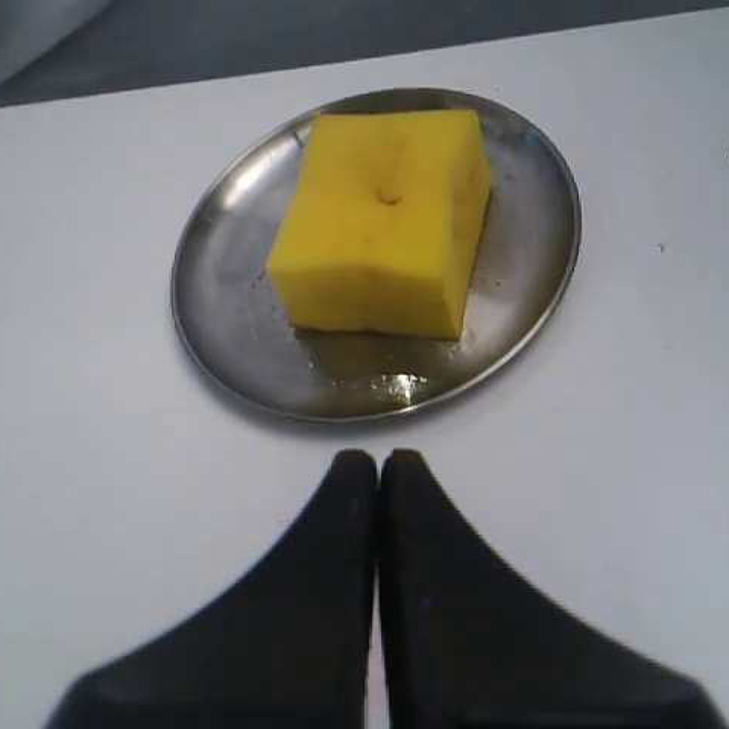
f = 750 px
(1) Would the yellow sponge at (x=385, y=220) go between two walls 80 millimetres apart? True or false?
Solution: false
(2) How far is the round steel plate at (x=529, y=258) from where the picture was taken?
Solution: 44.7 centimetres
